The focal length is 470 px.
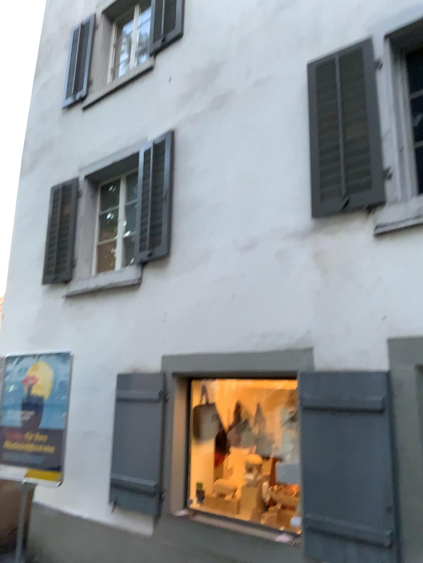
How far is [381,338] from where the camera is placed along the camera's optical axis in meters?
3.13

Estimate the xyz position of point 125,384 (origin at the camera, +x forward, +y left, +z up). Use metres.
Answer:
(4.59, 0.83, -1.07)

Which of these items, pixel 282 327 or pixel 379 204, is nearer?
pixel 379 204

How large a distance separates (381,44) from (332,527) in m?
3.51

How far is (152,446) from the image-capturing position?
13.9ft

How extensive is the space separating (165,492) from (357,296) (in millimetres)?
2363

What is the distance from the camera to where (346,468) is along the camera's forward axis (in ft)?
10.0

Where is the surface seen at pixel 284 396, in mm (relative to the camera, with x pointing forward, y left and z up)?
(4070, -634, -1040)

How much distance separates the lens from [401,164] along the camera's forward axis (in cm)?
352

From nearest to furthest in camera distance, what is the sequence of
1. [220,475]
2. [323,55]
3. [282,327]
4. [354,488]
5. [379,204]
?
[354,488] → [379,204] → [282,327] → [323,55] → [220,475]

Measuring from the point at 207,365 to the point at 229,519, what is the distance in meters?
1.25

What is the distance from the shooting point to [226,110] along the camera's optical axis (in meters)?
4.62

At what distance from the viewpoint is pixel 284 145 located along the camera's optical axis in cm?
403

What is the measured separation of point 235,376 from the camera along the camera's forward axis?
403 centimetres

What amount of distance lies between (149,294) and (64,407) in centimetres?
139

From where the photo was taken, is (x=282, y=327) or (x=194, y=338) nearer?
(x=282, y=327)

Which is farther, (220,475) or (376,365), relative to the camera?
(220,475)

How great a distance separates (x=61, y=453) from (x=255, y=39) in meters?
4.43

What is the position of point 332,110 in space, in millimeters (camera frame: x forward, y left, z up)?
(3701, -957, 1300)

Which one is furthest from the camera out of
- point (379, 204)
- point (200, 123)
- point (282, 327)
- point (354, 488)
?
point (200, 123)

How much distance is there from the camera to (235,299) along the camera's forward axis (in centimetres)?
404

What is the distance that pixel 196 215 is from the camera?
15.1 ft

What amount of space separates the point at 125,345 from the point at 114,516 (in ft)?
5.21
